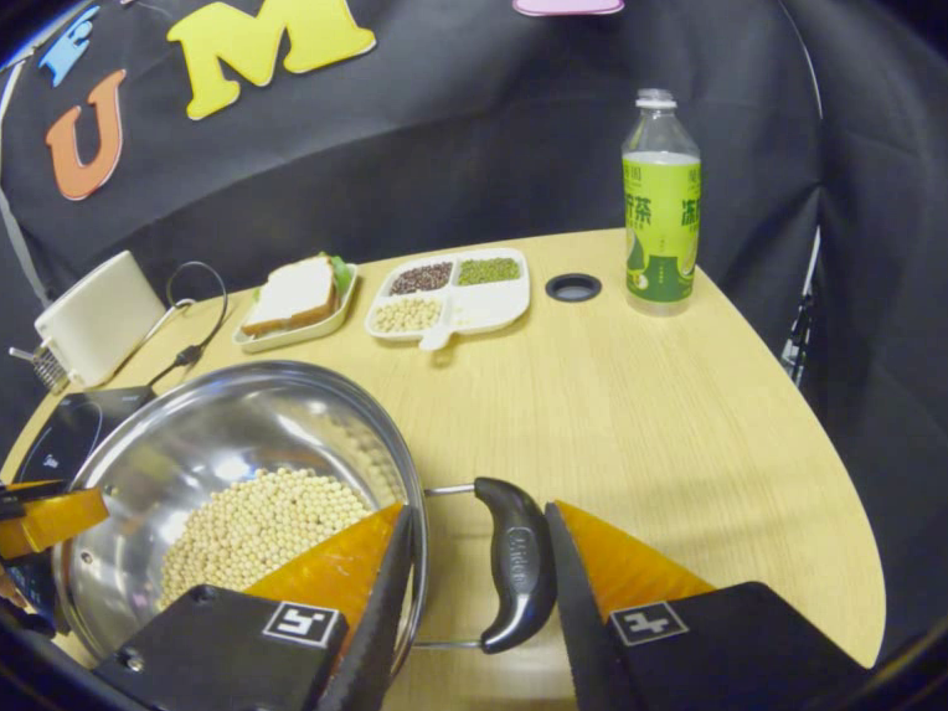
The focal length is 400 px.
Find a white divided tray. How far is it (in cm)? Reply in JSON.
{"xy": [489, 305], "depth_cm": 36.0}
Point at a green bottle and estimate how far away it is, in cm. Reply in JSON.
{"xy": [660, 150], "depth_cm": 23.2}
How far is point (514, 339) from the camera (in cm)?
33.4
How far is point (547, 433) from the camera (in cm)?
24.6
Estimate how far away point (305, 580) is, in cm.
8.6
